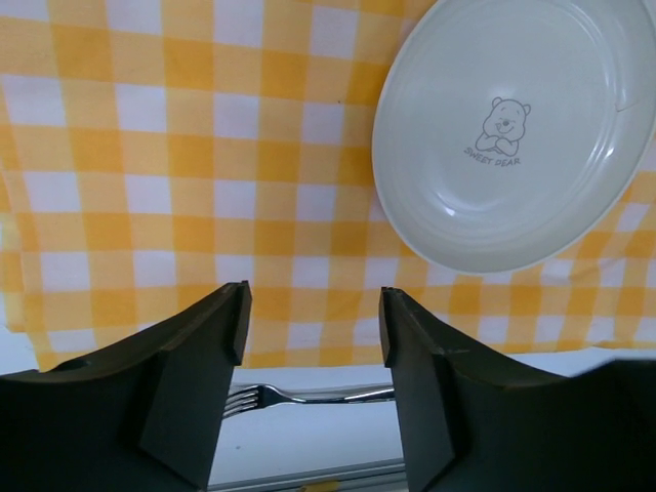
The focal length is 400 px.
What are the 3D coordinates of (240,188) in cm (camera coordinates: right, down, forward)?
(-5.5, -3.9, 25.3)

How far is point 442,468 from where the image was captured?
3.01 inches

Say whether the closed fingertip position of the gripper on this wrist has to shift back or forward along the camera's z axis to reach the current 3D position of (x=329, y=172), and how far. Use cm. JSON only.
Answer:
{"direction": "forward", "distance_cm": 11.0}

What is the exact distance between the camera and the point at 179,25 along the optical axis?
0.210 meters

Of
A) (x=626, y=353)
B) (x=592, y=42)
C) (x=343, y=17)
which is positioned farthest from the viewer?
(x=626, y=353)

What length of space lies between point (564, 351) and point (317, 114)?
0.967 ft

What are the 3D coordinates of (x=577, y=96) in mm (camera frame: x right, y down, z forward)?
(168, -103, 268)

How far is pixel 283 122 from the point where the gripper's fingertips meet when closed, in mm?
132

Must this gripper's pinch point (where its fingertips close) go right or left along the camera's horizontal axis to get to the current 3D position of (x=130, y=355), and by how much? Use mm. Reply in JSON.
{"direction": "left", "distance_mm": 35}

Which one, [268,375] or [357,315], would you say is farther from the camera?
[268,375]

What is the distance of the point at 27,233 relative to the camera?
238 mm

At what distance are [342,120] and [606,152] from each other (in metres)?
0.193

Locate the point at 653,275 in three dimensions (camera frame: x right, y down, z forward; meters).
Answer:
(0.281, 0.022, 0.344)

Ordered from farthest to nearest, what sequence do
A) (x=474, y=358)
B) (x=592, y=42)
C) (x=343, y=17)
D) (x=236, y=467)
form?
(x=236, y=467)
(x=592, y=42)
(x=343, y=17)
(x=474, y=358)

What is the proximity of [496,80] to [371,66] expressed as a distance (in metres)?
0.083

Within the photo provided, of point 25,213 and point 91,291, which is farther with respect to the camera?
point 91,291

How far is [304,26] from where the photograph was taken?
22.1 cm

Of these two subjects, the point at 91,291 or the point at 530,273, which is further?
the point at 530,273

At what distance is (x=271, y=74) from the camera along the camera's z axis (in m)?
0.229

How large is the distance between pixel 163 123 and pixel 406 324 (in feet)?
0.628

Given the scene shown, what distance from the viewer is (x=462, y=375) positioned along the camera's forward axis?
0.226 feet

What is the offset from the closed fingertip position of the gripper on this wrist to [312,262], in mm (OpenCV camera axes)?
(-5, -7, 133)

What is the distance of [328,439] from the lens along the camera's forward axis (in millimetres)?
375

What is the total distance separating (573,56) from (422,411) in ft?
0.879

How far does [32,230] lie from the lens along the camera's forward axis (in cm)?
23.8

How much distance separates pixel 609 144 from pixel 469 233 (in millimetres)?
114

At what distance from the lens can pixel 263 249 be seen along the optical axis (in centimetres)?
27.2
